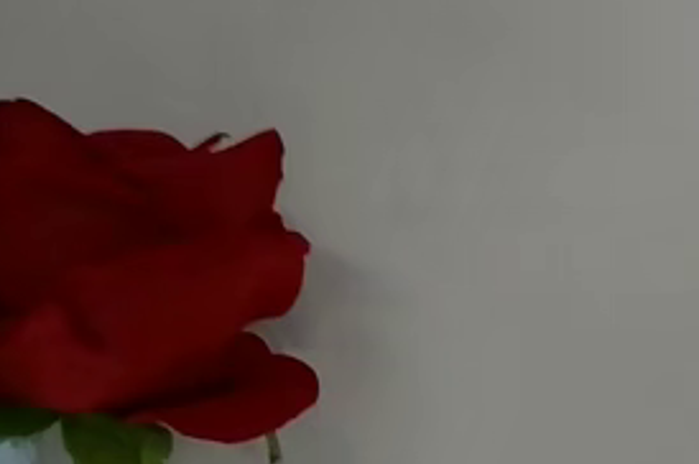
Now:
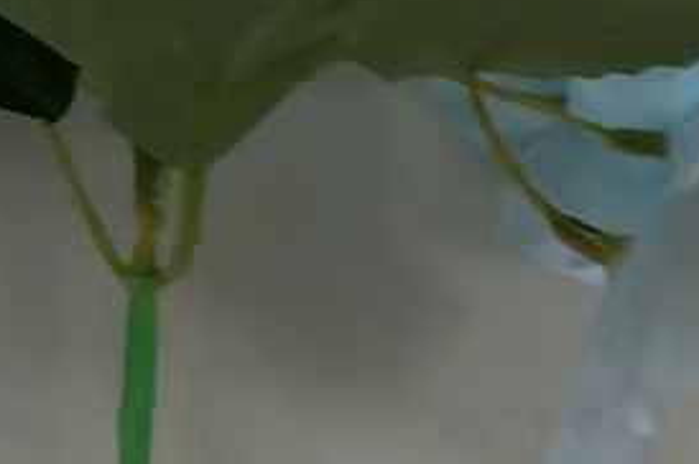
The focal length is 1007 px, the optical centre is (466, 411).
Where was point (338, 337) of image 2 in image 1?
out of view
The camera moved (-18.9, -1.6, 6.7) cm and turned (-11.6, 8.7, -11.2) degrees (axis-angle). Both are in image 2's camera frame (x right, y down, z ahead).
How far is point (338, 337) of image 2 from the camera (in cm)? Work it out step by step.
Same point in image 1: out of view, so can't triangulate
Depth ≈ 17.0 cm
